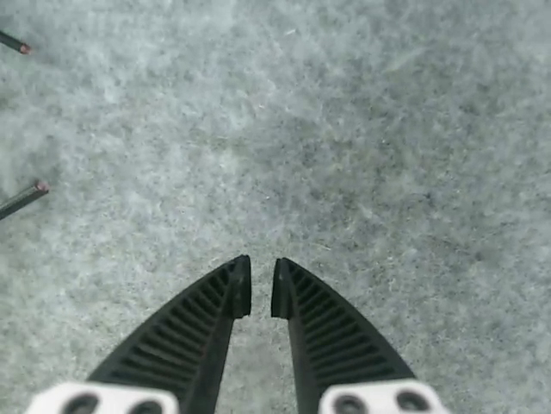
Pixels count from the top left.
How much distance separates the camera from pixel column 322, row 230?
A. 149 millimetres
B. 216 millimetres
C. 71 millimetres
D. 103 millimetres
A
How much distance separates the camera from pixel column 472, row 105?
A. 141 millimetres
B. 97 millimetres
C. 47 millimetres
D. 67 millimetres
A
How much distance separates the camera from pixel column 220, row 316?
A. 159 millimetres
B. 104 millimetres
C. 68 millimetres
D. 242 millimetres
B
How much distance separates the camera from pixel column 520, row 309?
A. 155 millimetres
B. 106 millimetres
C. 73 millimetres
A
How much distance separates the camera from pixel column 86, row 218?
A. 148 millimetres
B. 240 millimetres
A
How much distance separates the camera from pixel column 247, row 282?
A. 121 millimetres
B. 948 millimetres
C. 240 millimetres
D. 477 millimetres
A
